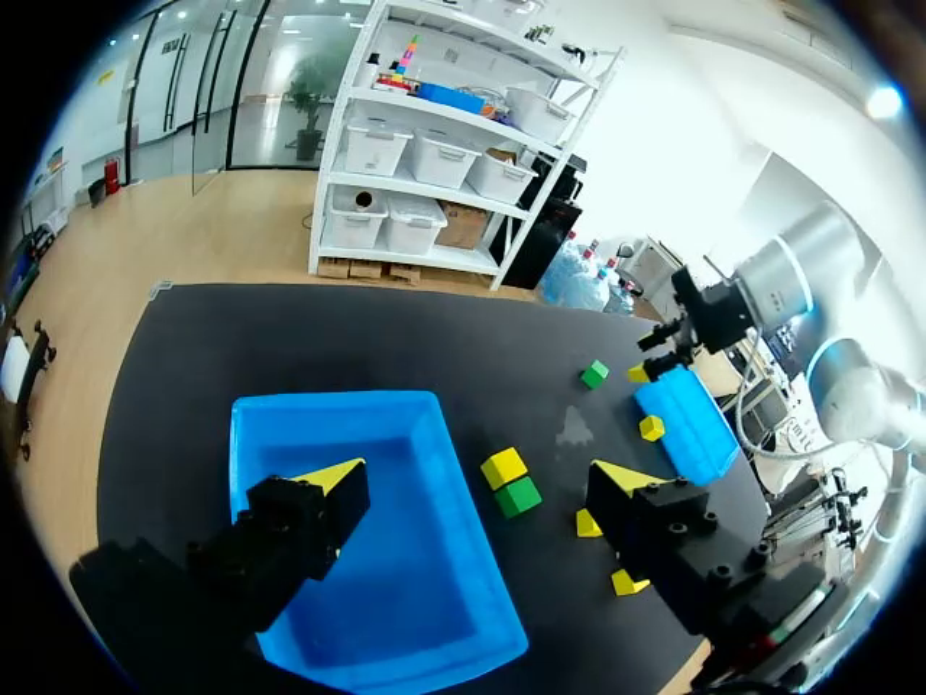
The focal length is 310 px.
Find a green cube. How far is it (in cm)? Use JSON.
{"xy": [518, 495], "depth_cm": 26.6}
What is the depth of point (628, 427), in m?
0.440
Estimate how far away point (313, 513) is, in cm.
6.9
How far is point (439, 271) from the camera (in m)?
1.795
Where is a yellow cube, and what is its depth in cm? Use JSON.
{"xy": [502, 466], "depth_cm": 28.0}
